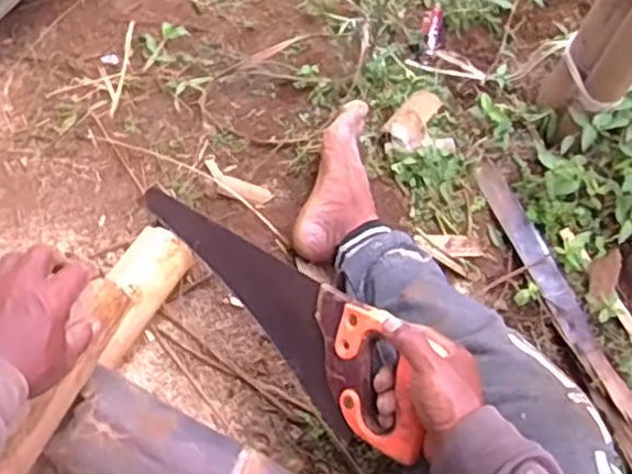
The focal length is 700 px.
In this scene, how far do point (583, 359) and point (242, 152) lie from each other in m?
0.53

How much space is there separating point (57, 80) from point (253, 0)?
36.1 cm

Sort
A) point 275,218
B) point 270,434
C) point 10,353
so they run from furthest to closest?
point 275,218 > point 270,434 > point 10,353

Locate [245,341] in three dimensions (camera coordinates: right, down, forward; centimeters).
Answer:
(-8.7, 12.9, 86.0)

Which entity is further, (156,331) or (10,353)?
(156,331)

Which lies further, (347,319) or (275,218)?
(275,218)

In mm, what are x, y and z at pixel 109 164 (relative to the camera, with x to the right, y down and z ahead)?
(-294, -103, 983)

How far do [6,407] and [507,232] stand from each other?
705 mm

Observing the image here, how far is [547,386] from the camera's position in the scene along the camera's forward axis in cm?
62.3

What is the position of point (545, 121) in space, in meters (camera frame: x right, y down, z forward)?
(0.338, -0.170, 1.046)

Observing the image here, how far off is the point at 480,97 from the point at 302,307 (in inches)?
19.59

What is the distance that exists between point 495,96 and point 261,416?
0.60m

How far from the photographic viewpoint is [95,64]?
1076mm

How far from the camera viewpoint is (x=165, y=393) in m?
0.82

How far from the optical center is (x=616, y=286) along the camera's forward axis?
89.9cm

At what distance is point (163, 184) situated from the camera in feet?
3.17

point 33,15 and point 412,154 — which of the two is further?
point 33,15

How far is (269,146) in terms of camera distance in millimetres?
1019

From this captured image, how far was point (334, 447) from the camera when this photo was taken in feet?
2.60

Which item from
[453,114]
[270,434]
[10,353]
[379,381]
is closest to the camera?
[10,353]

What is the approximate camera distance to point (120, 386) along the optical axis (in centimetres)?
67.5

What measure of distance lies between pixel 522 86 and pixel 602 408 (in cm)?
51.4

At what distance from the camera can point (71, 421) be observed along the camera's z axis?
0.65 metres
